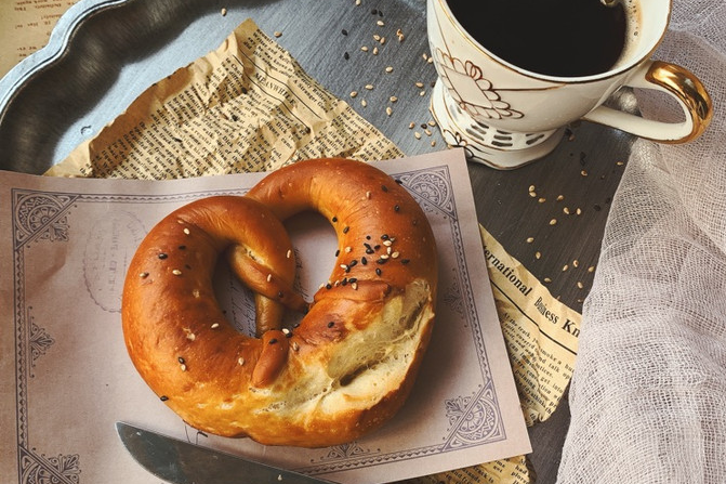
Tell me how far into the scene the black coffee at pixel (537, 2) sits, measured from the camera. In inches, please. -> About 16.7 inches.
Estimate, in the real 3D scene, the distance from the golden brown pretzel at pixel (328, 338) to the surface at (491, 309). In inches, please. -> My estimate is 2.9 inches.
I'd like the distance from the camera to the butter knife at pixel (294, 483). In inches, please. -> The butter knife at pixel (294, 483) sits about 16.0 inches away.
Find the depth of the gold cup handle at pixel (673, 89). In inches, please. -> 15.7 inches or so.
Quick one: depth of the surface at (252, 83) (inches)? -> I'd say 18.2 inches.
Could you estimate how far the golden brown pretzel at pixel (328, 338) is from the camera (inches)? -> It's roughly 15.9 inches from the lens.
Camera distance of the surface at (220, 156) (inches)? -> I'd estimate 17.8 inches.
